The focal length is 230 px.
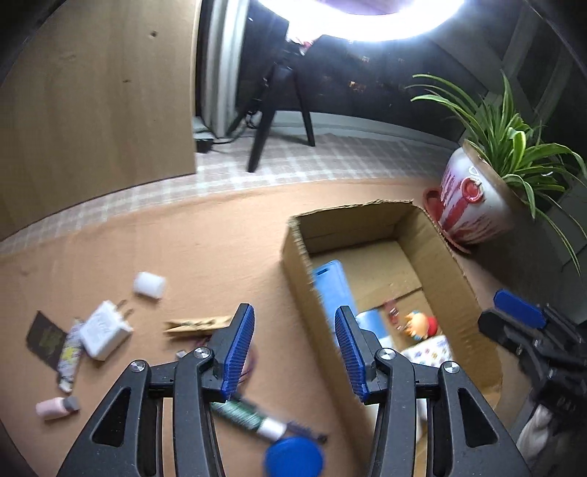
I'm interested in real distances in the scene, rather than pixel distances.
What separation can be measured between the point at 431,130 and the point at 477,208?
0.506 meters

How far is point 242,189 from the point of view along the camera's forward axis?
0.935 feet

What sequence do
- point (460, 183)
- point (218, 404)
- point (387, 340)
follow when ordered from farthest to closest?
point (460, 183)
point (387, 340)
point (218, 404)

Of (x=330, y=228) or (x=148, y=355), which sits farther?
(x=330, y=228)

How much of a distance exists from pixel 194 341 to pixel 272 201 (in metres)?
0.185

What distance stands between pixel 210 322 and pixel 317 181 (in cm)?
24.3

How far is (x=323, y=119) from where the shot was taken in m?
0.430

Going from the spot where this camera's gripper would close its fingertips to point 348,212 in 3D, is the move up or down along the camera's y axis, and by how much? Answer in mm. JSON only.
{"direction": "up", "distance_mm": 71}

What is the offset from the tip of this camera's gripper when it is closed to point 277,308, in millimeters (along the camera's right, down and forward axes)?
(-16, 19, 77)

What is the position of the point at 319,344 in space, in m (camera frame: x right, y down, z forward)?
(0.020, 0.078, 0.176)

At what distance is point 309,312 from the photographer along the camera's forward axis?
0.182m

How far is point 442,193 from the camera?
0.306 meters

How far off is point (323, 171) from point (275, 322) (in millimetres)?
247

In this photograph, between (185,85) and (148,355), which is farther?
(185,85)

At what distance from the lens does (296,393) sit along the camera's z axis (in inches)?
6.60

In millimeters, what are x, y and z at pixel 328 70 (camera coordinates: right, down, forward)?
(70, -368, 351)

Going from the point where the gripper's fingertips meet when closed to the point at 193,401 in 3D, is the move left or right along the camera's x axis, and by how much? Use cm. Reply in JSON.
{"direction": "left", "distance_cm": 3.1}

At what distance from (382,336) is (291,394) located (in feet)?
0.308

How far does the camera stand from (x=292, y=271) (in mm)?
202

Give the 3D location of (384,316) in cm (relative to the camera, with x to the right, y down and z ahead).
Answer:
(9.5, 6.9, 21.9)

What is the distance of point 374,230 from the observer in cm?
25.5

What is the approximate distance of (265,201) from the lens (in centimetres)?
27.6

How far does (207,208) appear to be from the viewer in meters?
0.252

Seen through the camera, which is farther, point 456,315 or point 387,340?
point 456,315

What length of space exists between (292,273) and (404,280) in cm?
14.1

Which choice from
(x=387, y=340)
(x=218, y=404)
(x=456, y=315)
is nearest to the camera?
(x=218, y=404)

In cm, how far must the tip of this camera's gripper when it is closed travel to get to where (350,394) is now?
7.7
